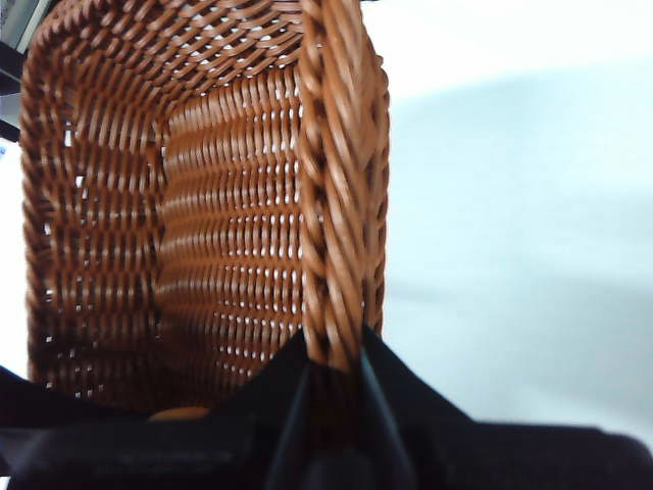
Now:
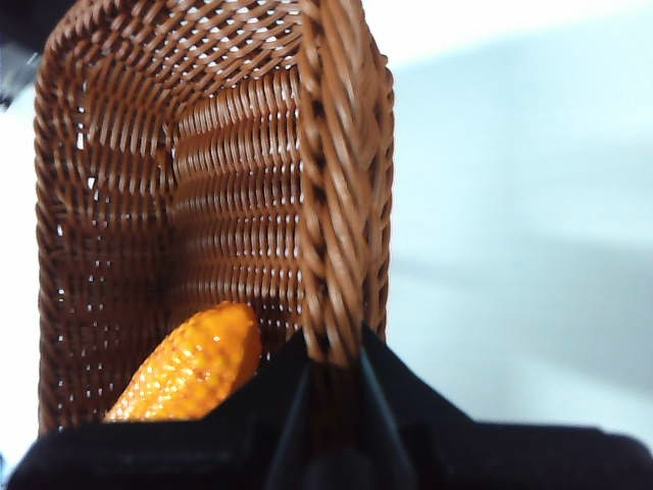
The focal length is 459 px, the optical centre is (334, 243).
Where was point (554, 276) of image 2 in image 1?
[538, 336]
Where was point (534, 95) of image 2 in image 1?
[521, 164]
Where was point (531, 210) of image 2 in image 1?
[516, 272]
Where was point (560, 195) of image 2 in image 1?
[544, 259]
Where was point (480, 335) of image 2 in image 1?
[466, 391]
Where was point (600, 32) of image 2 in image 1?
[583, 110]
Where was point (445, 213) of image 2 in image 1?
[436, 270]
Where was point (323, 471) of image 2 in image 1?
on the gripper
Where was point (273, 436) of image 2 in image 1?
on the gripper
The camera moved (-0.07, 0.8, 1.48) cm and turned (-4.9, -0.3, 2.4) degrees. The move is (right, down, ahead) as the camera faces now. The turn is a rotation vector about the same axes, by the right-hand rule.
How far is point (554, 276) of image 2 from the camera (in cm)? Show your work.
Match in image 1: (538, 336)
Lens distortion: small
Corrected for the turn = (538, 336) rotated by (4.9, 0.3, -2.4) degrees = (541, 287)
Shift in x = 541 − 554 = -13 px
Pixels from centre = 541 − 334 = 207 px
Depth = (focal length × move right − pixels from centre × move ahead) / shift = (459 × (-0.07) − 207 × 1.48) / (-13) = (-32.13 − 306.36) / (-13) = -338.49 / (-13) = 26.0 cm
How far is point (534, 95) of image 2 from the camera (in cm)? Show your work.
Match in image 1: (521, 164)
Lens distortion: small
Corrected for the turn = (521, 164) rotated by (4.9, 0.3, -2.4) degrees = (523, 115)
Shift in y = 115 − 95 = 20 px
Pixels from centre = 115 − 243 = -128 px
Depth = (focal length × move down − pixels from centre × move ahead) / shift = (459 × 0.8 − (-128) × 1.48) / 20 = (367.2 − (-189.44)) / 20 = 556.64 / 20 = 27.8 cm
